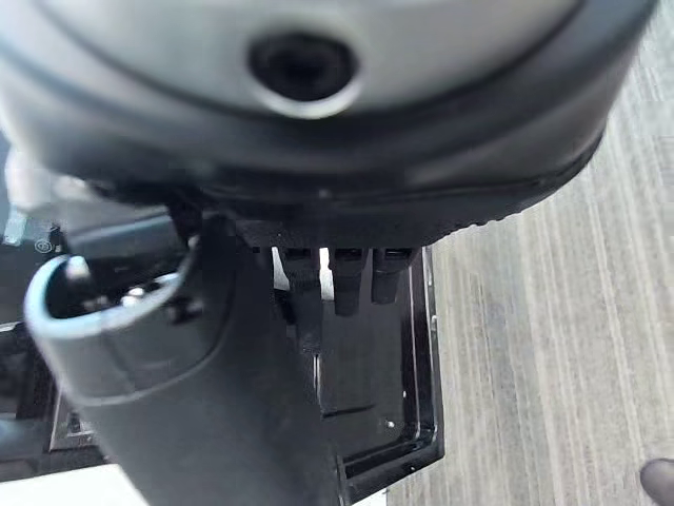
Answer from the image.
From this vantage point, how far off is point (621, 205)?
21.6 inches.
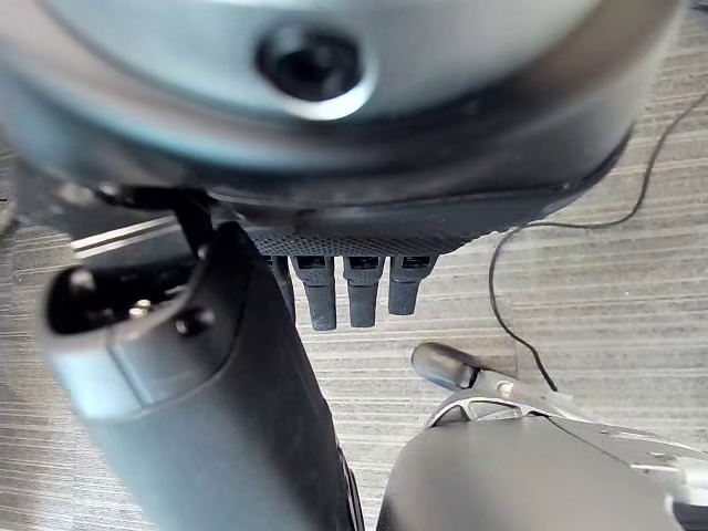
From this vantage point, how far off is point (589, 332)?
22.6 inches.
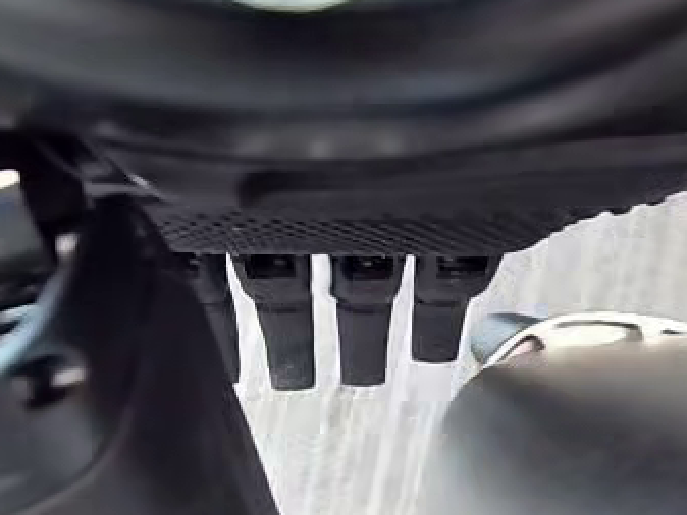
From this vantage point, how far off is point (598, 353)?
3.9 inches.
